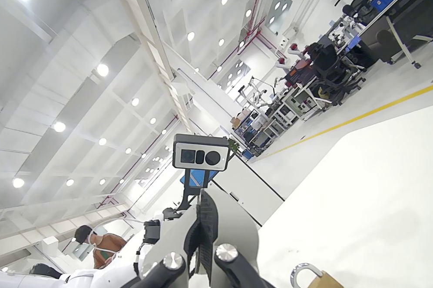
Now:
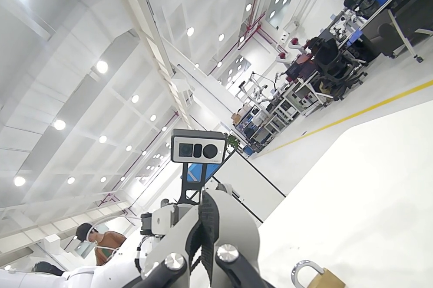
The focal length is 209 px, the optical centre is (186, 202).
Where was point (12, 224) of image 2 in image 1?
[10, 226]
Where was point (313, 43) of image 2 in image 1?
[312, 49]
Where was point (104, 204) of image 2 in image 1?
[103, 206]
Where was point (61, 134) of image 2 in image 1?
[61, 136]
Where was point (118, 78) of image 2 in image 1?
[119, 81]
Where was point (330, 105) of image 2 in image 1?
[329, 110]
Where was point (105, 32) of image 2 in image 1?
[106, 36]
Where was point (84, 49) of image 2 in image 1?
[85, 52]
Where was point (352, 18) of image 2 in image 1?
[351, 24]
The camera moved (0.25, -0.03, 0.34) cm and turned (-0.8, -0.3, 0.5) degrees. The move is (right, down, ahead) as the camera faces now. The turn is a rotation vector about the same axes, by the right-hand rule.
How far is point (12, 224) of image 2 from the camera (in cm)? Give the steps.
Match in image 1: (10, 226)
Lens distortion: too large to triangulate
Depth by eye ≈ 428.3 cm
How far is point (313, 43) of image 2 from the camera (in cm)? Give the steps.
Match in image 1: (312, 49)
Lens distortion: too large to triangulate
Depth by eye ≈ 354.2 cm
